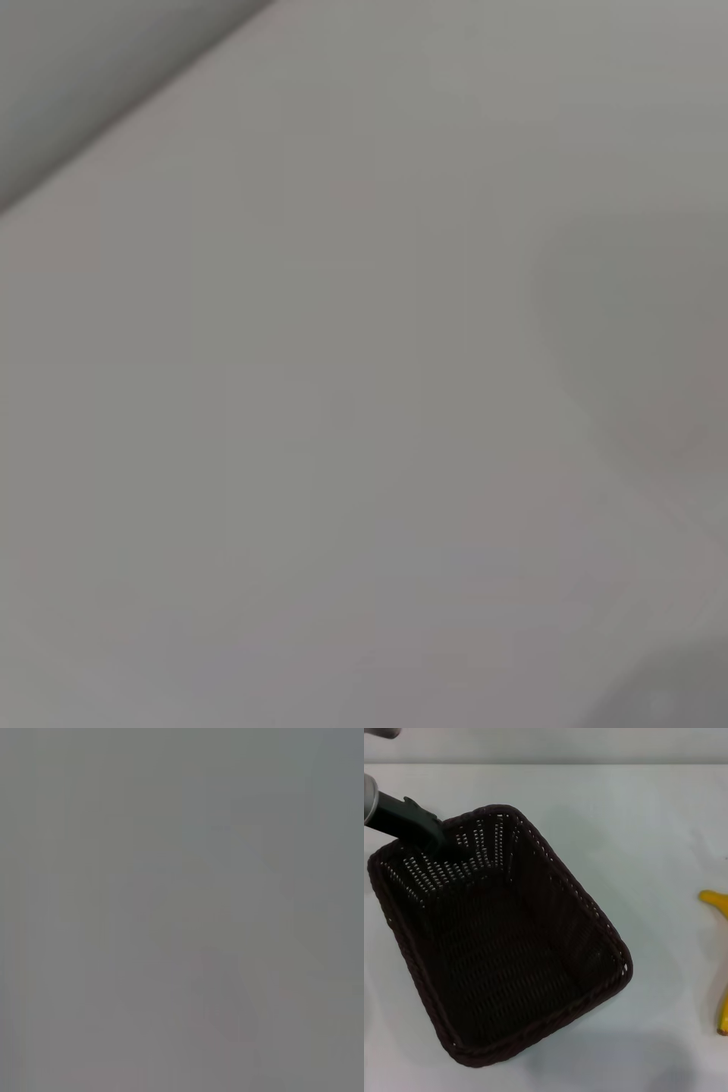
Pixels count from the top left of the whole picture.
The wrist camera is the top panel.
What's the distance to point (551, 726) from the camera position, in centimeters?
28.6 cm

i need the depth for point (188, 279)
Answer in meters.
0.348 m

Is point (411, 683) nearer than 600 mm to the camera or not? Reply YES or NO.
YES

